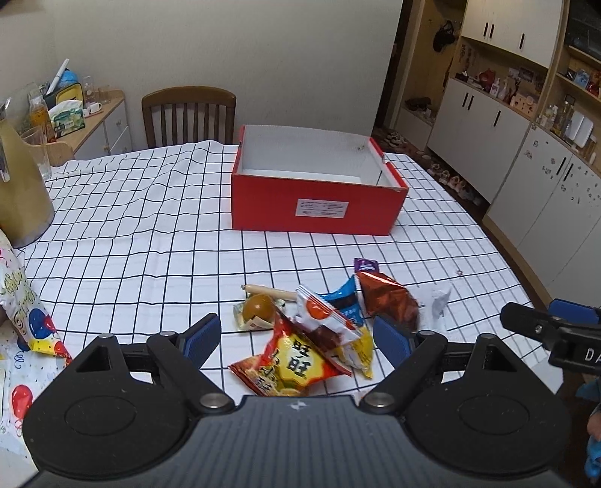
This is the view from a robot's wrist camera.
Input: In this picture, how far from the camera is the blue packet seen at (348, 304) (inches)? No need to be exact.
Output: 13in
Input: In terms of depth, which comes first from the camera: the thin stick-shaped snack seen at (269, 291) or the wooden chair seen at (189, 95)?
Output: the thin stick-shaped snack
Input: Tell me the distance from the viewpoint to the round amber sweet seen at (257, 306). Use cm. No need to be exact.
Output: 33cm
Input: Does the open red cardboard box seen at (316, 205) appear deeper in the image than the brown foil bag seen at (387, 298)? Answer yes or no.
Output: yes
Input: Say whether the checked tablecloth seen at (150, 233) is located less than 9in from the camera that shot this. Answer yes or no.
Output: no
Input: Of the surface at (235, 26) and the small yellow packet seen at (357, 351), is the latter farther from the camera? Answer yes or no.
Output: no
